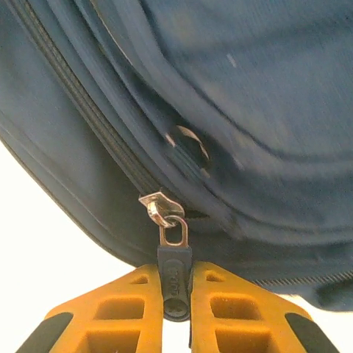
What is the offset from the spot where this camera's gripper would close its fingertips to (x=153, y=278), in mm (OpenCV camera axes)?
(-9, -7, -12)

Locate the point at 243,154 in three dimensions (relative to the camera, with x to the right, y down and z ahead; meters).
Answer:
(0.021, -0.007, 0.090)

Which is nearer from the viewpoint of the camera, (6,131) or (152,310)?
(152,310)

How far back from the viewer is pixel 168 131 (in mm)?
90

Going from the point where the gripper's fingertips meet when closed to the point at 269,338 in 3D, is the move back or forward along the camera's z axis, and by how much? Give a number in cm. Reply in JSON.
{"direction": "back", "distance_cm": 3.7}

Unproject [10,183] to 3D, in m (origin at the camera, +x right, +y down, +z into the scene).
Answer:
(-0.088, 0.004, 0.153)

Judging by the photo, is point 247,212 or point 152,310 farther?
point 247,212

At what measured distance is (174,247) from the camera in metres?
0.08

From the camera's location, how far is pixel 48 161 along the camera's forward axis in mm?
99

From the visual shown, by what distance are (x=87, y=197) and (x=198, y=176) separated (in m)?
0.04

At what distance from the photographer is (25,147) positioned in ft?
0.32

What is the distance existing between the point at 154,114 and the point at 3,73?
5.1 centimetres

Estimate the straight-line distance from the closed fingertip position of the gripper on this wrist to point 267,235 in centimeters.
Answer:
3.5

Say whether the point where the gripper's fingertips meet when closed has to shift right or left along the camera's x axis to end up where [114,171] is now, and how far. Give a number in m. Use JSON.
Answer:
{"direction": "left", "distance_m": 0.024}

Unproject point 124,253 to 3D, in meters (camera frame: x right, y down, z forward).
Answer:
(-0.020, 0.030, 0.110)

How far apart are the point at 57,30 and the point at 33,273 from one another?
13.4cm

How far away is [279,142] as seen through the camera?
8.8cm

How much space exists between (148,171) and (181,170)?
11 millimetres

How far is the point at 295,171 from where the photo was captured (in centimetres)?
9.1

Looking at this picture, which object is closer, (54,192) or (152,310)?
(152,310)

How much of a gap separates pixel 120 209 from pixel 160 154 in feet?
0.10

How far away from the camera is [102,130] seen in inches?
3.55

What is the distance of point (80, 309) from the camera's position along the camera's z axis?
65 millimetres

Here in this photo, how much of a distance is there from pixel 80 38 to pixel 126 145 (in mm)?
34

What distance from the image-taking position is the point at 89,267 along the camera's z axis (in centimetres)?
16.3
